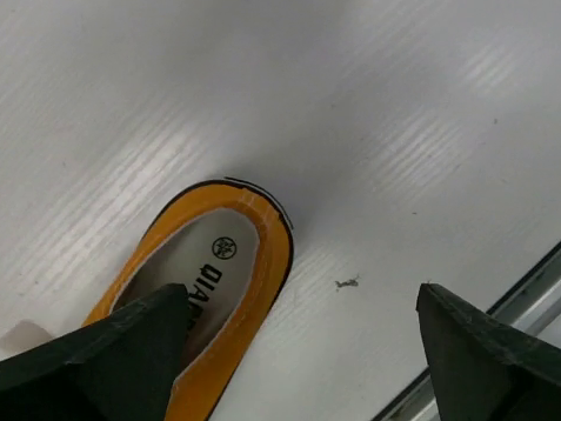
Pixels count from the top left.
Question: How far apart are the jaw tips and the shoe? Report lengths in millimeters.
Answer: 58 mm

